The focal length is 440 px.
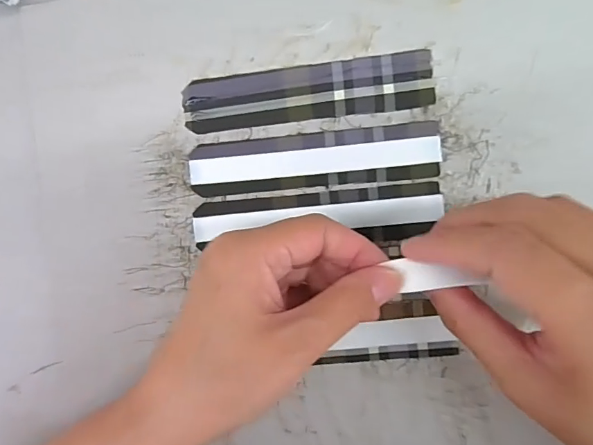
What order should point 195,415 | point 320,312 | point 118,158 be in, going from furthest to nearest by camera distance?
point 118,158
point 320,312
point 195,415

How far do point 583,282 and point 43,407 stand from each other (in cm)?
29.0

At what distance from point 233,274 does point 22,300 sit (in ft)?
0.58

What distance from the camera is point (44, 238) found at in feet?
0.84

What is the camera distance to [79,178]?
0.25 metres

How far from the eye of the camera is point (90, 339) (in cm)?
26.0

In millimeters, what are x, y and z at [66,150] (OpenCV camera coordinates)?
(-143, -45, 251)

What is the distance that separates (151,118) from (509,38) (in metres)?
0.21

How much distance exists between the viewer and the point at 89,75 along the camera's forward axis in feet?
0.83

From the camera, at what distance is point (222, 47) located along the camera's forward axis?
0.842ft

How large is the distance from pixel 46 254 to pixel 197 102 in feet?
0.45

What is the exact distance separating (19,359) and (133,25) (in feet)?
0.74

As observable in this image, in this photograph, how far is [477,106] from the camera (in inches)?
10.60

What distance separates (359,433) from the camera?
27.4 centimetres

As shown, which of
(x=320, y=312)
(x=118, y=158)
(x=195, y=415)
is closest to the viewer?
(x=195, y=415)

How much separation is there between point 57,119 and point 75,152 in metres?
0.02

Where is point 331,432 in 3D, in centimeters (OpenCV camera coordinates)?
(1.8, 12.6, 27.4)

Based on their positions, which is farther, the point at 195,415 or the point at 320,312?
the point at 320,312

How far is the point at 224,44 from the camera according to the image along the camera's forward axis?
0.26 m

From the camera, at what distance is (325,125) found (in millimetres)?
265

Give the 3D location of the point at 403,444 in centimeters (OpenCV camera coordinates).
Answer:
(5.9, 13.0, 27.7)

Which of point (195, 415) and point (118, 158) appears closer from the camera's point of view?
point (195, 415)

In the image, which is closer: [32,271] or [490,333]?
[490,333]
